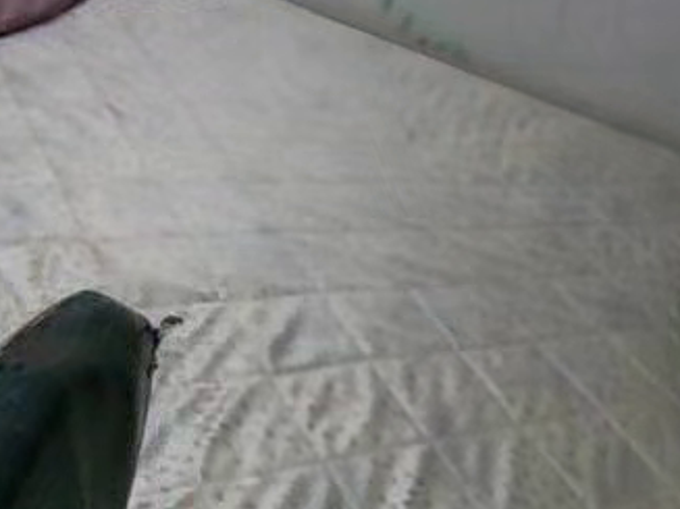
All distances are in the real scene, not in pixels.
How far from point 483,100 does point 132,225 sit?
64.9 cm

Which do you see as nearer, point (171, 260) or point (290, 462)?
point (290, 462)

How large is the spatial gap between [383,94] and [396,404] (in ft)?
2.01

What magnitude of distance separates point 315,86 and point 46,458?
1108mm

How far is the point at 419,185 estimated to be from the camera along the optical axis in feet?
3.27

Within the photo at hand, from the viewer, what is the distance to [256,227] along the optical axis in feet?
2.75

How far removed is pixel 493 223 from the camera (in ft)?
3.18

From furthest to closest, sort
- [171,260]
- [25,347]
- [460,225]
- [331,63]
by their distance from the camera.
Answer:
[331,63] > [460,225] > [171,260] > [25,347]

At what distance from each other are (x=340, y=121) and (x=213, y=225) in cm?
31.9

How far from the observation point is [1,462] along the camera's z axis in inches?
2.48

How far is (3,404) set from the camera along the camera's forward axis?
0.07m

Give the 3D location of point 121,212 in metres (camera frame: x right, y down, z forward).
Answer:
(-0.205, -0.037, 0.806)

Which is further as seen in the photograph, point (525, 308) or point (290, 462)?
point (525, 308)

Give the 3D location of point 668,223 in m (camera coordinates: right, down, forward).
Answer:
(0.420, -0.038, 1.083)

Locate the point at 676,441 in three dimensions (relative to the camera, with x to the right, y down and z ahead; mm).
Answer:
(297, 166, 737)

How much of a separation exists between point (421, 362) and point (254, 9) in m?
0.79

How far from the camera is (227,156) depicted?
940 mm

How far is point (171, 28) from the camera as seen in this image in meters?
1.19

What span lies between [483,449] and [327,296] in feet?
0.67

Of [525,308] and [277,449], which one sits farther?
[525,308]

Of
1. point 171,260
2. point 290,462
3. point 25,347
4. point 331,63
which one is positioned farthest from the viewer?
point 331,63

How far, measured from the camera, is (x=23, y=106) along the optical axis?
92.1 centimetres

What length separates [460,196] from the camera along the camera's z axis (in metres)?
1.00
